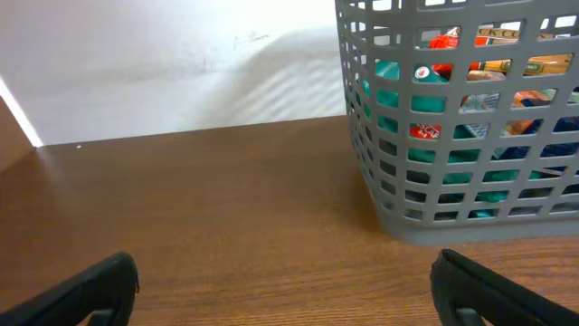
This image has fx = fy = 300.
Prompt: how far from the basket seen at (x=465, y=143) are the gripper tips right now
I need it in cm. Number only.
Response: 19.9

